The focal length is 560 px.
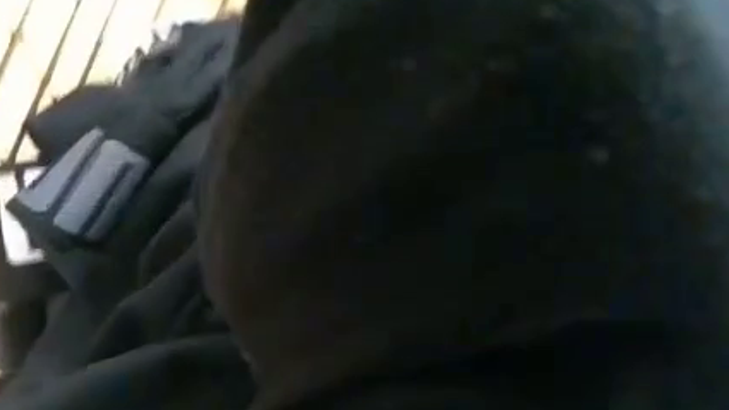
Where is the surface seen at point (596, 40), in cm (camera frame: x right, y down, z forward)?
(2.7, -1.9, 6.8)

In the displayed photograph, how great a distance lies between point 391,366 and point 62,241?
0.439ft

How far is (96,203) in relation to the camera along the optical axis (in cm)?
16.4

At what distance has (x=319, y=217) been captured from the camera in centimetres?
7.9

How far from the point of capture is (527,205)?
7.1 cm

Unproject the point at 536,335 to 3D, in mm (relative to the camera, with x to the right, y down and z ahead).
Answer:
(20, 16, 67)

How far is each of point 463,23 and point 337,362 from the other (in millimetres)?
47

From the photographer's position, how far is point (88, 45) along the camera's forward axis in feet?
0.78

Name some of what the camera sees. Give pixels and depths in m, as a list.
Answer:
- black cloth [512, 227]: 0.071 m

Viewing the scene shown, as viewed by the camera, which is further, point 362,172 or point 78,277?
point 78,277

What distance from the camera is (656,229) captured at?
0.219 feet

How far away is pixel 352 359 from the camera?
71 millimetres

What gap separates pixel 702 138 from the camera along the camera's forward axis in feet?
0.22

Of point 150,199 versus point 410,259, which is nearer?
point 410,259

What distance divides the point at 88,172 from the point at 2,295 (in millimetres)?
51

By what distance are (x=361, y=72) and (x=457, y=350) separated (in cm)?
3.9

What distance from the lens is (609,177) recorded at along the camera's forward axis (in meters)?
0.07

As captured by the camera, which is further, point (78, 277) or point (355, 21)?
point (78, 277)
